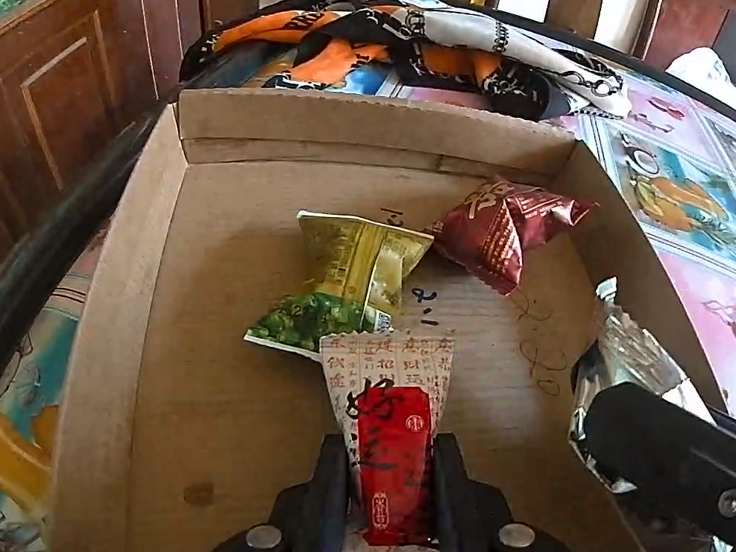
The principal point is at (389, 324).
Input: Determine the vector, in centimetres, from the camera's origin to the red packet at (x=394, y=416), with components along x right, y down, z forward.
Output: (0.1, 2.3, 11.5)
